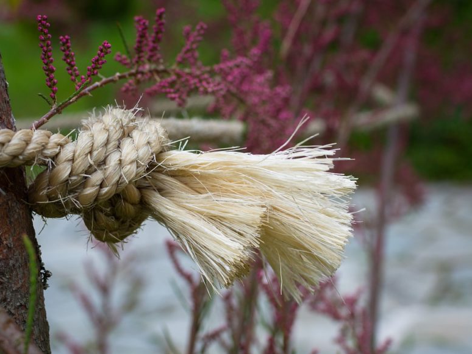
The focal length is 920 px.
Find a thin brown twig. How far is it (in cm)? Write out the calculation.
Location: (94, 87)
Endpoints: (31, 126), (163, 67)
Size in pixels = sqrt((163 - 31)^2 + (126 - 67)^2) = 145 px
Real size ≈ 6.0 cm
Depth = focal length * real size / size in pixels = 920 * 6.0 / 145 = 38.1 cm
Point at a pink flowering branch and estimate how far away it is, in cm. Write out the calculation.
Location: (47, 55)
Endpoints: (41, 14), (53, 104)
Size in pixels = sqrt((53 - 41)^2 + (104 - 14)^2) = 91 px
Real size ≈ 3.6 cm
Depth = focal length * real size / size in pixels = 920 * 3.6 / 91 = 36.4 cm
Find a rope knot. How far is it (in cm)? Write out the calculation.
Location: (102, 174)
Endpoints: (61, 216), (150, 119)
Size in pixels = sqrt((150 - 61)^2 + (216 - 119)^2) = 132 px
Real size ≈ 5.4 cm
Depth = focal length * real size / size in pixels = 920 * 5.4 / 132 = 37.6 cm
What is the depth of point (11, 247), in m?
0.36
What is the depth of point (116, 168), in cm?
37.0
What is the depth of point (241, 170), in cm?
39.2
